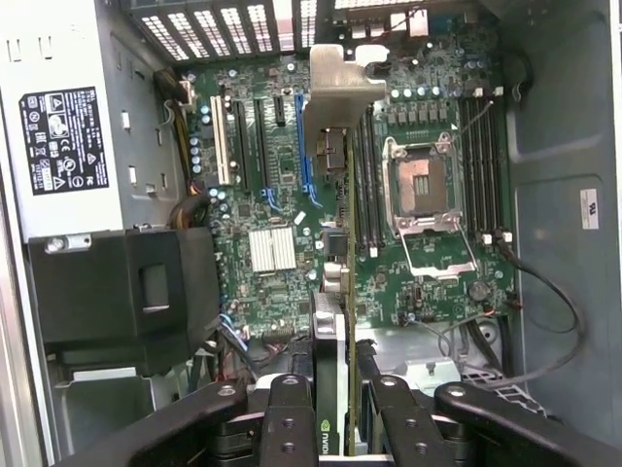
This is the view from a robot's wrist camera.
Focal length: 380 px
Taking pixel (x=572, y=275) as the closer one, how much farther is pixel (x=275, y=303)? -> 9 cm.
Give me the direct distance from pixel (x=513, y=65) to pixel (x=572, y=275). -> 21 cm.
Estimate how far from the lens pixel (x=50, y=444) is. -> 26 cm.
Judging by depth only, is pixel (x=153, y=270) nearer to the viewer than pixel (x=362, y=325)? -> Yes.
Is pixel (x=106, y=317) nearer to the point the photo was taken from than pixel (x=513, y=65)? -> Yes.
